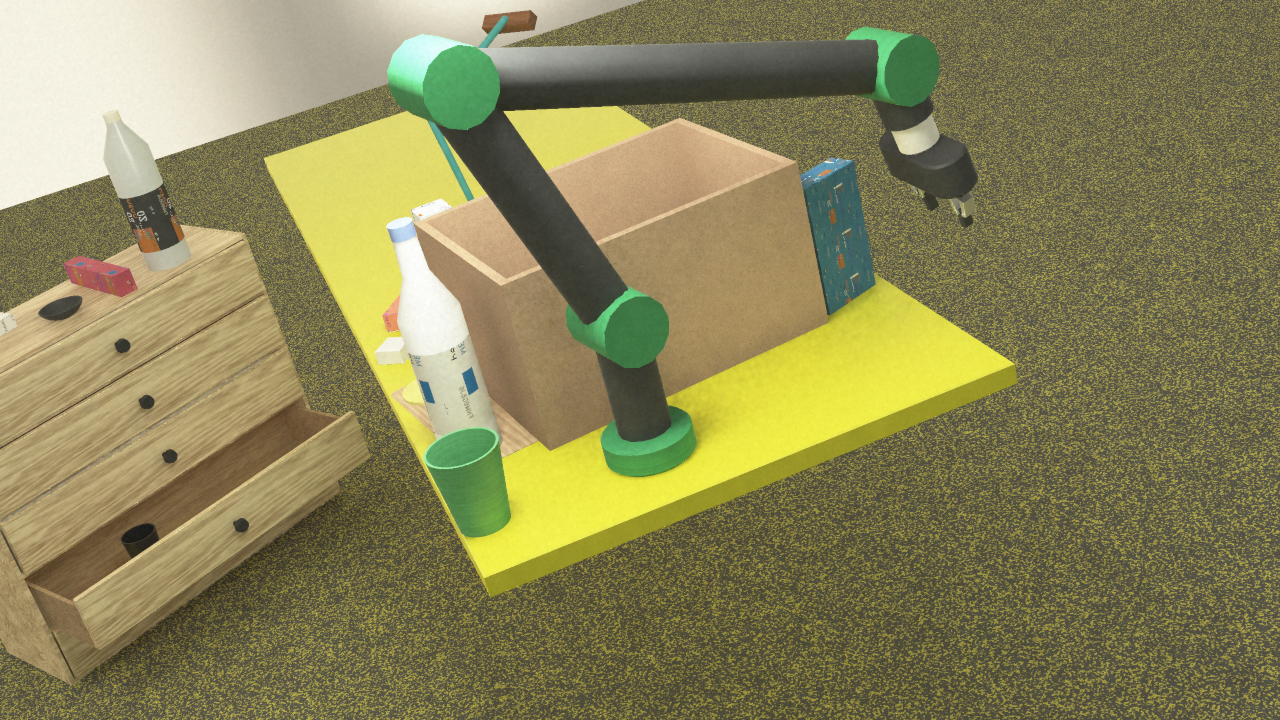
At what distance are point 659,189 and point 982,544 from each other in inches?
37.56

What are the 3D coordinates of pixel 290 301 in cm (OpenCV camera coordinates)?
(-100.2, -16.8, 442.6)

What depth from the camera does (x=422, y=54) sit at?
1.477 m

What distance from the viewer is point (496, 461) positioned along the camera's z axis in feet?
5.468

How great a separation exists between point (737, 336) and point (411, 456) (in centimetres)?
166.4

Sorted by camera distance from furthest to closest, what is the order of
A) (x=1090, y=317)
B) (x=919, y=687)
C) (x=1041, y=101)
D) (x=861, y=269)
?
(x=1041, y=101), (x=1090, y=317), (x=919, y=687), (x=861, y=269)

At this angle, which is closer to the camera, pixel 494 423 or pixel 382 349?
pixel 494 423

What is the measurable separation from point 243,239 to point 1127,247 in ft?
6.401

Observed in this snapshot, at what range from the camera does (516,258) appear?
2051mm

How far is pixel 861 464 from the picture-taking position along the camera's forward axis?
9.740 feet

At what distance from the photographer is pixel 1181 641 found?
7.639ft

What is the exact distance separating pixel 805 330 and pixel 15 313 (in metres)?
1.745

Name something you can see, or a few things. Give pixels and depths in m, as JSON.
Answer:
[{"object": "bottle", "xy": [438, 342], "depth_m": 1.775}, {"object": "block", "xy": [392, 352], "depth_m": 2.141}]

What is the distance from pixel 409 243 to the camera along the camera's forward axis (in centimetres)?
174.6

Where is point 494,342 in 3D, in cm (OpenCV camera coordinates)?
(-17.5, -2.1, 185.7)

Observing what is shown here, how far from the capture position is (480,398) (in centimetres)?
182.8

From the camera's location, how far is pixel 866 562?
2.687 metres

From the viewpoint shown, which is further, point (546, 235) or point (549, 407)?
point (549, 407)
